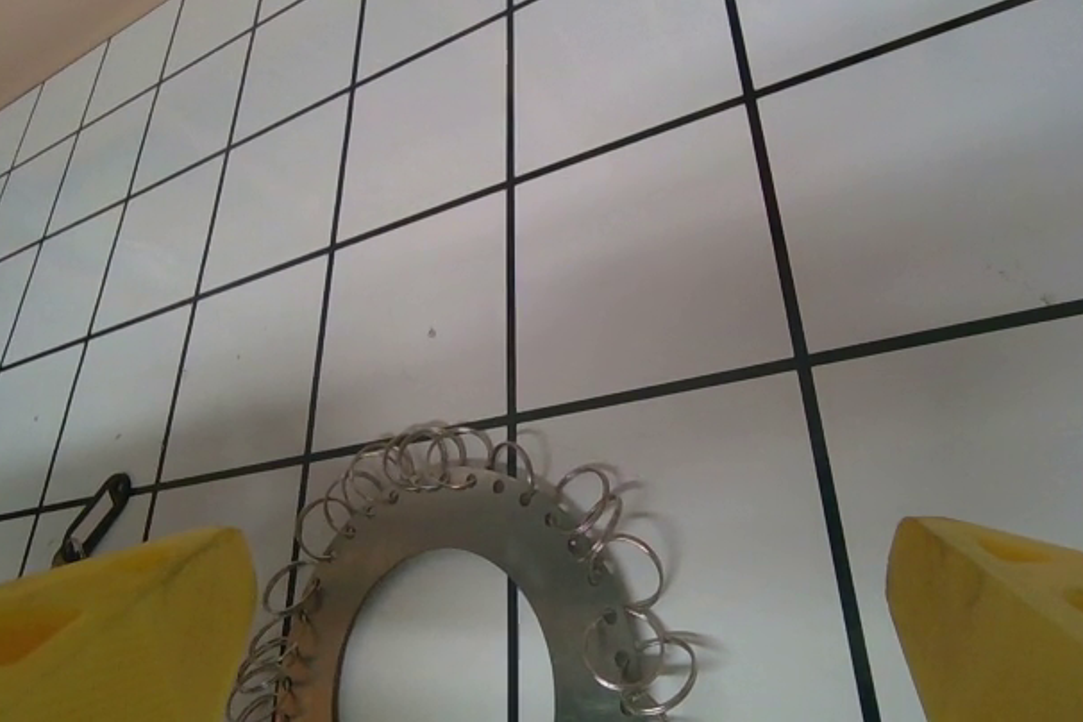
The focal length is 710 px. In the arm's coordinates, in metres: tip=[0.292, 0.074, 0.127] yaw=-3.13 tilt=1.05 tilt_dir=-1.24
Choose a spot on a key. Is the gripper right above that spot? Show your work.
Key: at (100, 517)
Where the gripper would land: (784, 620)
Gap right in the image ≈ -0.315 m
Gap up in the image ≈ 0.062 m
Image right, in the arm's axes = (cos(yaw), sin(yaw)) = (cos(-3.13), sin(-3.13)) = (-1.000, -0.012)
Image up, in the arm's axes = (-sin(yaw), cos(yaw)) = (0.012, -1.000)
Move = gap right * image right + gap up * image up = -0.315 * (-1.000, -0.012) + 0.062 * (0.012, -1.000) = (0.316, -0.058) m
New position = tip + move = (0.292, 0.074) + (0.316, -0.058) = (0.608, 0.016) m
Distance to move = sqrt(0.316^2 + (-0.058)^2) = 0.321 m
Lined up (within 0.02 m)? 0.321 >= 0.02, so no
